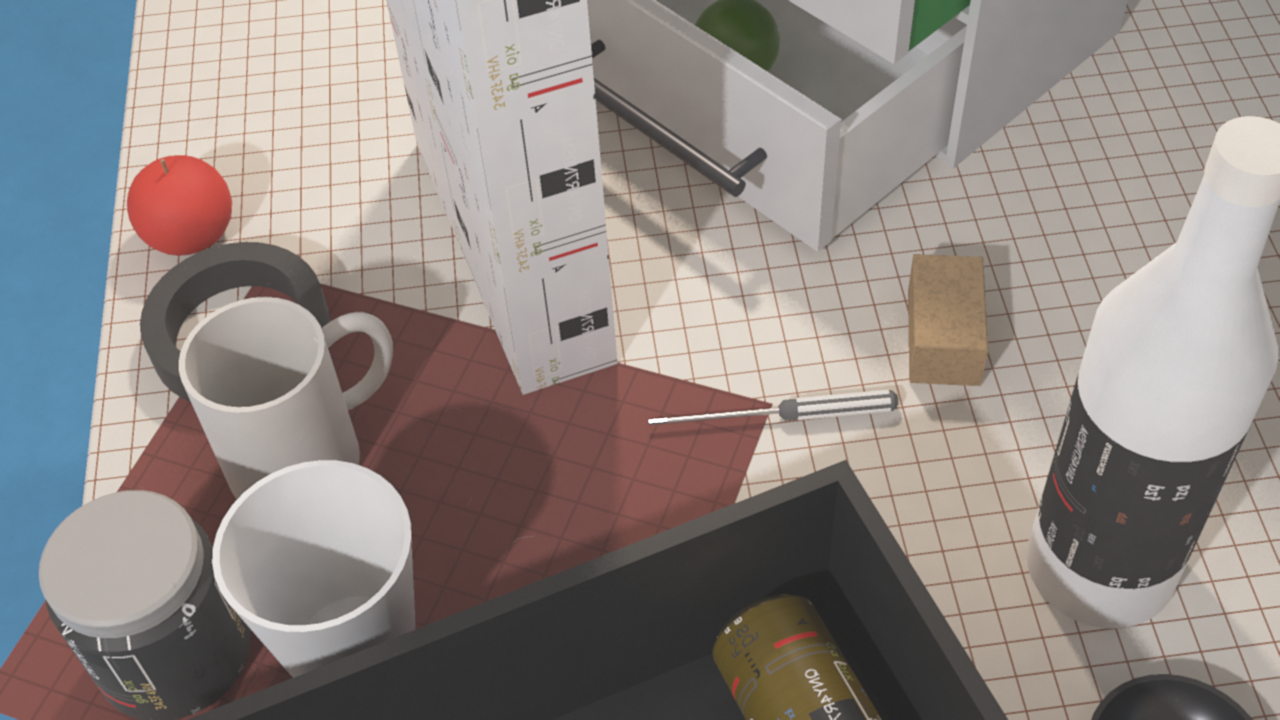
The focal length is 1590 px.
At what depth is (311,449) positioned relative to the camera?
2.688 ft

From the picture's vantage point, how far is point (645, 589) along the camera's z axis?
2.350 feet

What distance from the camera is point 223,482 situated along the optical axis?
87.1cm

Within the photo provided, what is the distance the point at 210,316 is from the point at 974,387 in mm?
416

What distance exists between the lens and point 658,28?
3.049 feet

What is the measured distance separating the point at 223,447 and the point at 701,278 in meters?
0.299

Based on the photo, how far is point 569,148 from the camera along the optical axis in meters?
0.765

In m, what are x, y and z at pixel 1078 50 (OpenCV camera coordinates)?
(0.284, -0.201, 1.030)

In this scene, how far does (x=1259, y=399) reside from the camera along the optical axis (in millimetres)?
661

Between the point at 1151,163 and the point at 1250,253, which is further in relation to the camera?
the point at 1151,163

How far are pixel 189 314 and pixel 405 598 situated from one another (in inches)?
11.67

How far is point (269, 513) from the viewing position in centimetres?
75.5

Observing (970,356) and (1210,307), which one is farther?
(970,356)

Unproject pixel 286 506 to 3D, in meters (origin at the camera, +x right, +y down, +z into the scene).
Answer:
(-0.169, 0.070, 0.760)

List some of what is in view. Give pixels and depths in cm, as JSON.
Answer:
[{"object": "screwdriver", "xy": [810, 407], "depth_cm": 87.2}, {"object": "cup", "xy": [318, 562], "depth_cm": 79.5}]

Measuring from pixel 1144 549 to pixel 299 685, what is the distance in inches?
15.17

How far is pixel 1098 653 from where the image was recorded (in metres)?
0.789

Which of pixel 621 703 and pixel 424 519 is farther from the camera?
pixel 424 519
